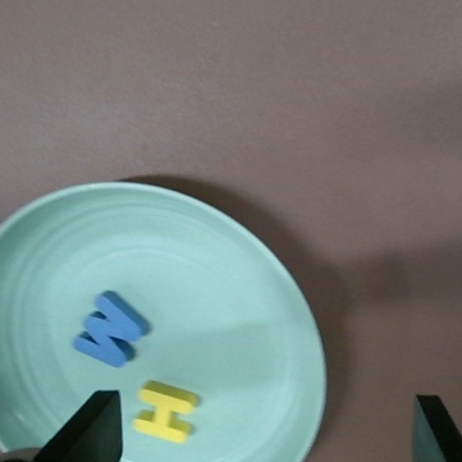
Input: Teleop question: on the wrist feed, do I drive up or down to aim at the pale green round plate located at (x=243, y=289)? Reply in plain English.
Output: In the picture, up.
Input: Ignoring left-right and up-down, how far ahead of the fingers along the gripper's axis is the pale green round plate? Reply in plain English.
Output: Approx. 101 millimeters.
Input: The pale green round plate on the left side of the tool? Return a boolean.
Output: true
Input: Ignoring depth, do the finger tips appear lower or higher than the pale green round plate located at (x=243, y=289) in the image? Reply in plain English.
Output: The finger tips are lower in the image.
